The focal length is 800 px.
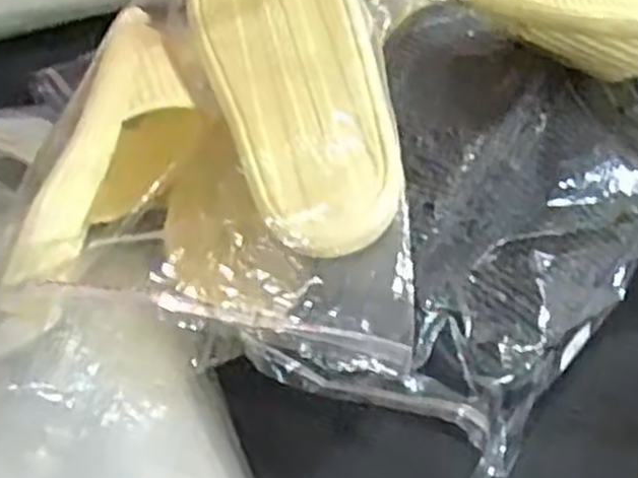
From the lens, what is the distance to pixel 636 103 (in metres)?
0.57

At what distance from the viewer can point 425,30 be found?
578 mm

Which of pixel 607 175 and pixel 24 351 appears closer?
pixel 24 351

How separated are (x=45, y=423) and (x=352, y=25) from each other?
296 millimetres

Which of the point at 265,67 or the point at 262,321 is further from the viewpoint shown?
the point at 265,67

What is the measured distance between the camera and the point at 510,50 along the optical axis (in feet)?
1.84

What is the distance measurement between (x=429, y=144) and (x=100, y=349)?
0.23 m

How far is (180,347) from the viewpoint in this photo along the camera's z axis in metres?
0.46

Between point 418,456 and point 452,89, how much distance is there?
0.24 meters

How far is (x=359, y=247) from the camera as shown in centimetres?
44.4

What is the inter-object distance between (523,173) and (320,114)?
141 millimetres

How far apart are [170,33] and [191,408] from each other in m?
0.27

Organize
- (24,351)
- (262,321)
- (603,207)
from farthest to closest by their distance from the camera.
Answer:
(603,207), (24,351), (262,321)

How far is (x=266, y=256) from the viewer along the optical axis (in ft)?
1.22

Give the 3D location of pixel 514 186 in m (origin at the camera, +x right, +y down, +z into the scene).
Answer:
(0.128, -0.035, 0.513)

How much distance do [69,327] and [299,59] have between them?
208 millimetres

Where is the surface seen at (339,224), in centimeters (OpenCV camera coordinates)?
(1.2, -0.8, 43.6)

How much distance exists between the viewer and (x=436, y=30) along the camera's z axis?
1.893 feet

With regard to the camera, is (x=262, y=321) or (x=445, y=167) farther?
(x=445, y=167)

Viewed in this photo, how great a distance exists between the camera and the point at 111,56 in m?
0.54

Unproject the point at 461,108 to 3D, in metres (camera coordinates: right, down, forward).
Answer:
(0.095, -0.087, 0.525)

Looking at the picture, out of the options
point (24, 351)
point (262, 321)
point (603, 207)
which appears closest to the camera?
point (262, 321)

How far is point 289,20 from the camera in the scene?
0.53 meters
